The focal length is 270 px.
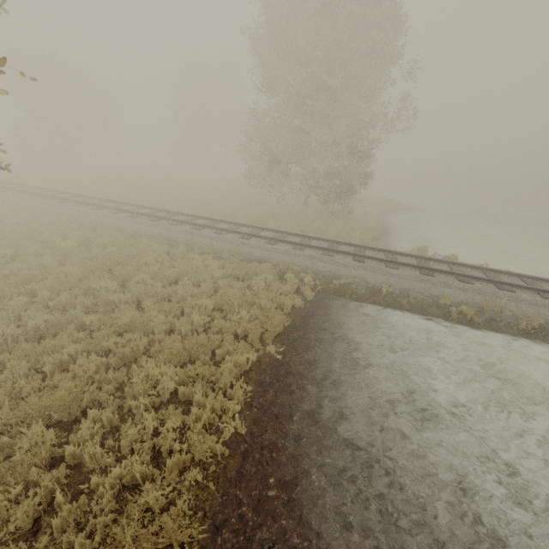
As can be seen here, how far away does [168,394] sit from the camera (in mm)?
5445

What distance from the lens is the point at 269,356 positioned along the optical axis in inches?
278

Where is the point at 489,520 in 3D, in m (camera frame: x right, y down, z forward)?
(3.37, 3.86, 4.31)

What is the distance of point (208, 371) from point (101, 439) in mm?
2029

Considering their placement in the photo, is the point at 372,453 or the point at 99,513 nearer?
the point at 99,513

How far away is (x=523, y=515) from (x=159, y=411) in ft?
20.7

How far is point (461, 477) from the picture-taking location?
486cm

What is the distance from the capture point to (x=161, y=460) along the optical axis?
453 centimetres

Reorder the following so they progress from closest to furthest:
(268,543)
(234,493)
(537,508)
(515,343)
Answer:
1. (268,543)
2. (234,493)
3. (537,508)
4. (515,343)

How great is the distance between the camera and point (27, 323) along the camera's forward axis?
21.6 feet

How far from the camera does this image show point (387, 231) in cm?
2138

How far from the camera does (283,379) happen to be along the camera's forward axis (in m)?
6.41

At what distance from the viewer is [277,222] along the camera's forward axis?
704 inches

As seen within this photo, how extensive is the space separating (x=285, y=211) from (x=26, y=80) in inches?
1191

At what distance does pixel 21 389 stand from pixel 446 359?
10.2 meters

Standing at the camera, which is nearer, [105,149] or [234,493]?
[234,493]

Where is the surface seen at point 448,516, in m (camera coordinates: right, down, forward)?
(2.71, 3.78, 4.28)

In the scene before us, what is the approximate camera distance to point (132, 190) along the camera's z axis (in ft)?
78.6

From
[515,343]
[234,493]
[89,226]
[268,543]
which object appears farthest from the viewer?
[89,226]

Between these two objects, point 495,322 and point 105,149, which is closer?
point 495,322
